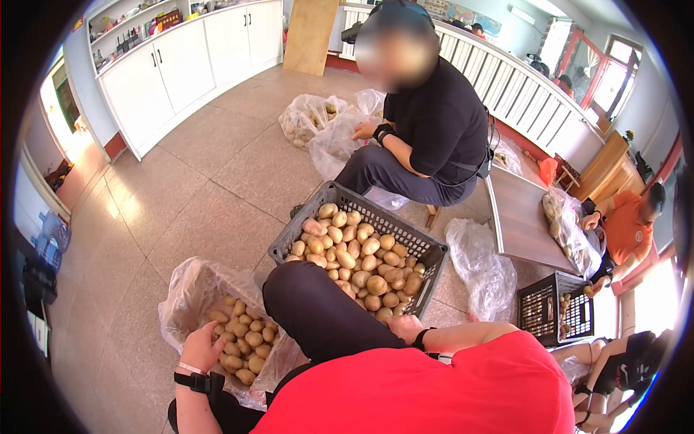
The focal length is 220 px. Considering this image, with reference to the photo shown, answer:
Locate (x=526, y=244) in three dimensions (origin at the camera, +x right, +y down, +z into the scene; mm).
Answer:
(751, 100, 734)

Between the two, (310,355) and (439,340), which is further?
(439,340)

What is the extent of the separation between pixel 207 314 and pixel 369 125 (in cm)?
94.2

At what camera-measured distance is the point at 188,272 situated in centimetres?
61.2

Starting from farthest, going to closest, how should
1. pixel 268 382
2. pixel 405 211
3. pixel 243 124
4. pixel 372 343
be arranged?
pixel 243 124 > pixel 405 211 > pixel 268 382 > pixel 372 343

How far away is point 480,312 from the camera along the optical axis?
0.774 meters

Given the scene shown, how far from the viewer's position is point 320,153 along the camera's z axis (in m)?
1.011

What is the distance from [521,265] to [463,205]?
50.6 cm

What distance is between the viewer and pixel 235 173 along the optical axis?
108.7cm

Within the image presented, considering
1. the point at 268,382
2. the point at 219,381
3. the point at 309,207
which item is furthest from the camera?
the point at 309,207

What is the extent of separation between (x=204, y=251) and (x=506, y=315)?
1.448m

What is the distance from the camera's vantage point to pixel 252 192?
1035 millimetres

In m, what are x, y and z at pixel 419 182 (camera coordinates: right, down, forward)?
(0.227, -0.133, 0.723)

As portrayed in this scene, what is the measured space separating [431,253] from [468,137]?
409 millimetres

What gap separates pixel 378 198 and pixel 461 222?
0.427 meters

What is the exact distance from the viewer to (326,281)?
0.426 m

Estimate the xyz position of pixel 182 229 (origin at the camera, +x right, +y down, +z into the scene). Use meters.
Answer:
(-0.851, 0.041, 0.874)

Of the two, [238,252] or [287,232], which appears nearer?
[287,232]

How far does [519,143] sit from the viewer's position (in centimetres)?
153.9

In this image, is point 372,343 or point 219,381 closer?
point 219,381

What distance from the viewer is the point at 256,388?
0.460 metres

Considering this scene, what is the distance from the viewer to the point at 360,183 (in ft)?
2.343

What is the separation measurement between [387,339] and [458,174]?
0.577m
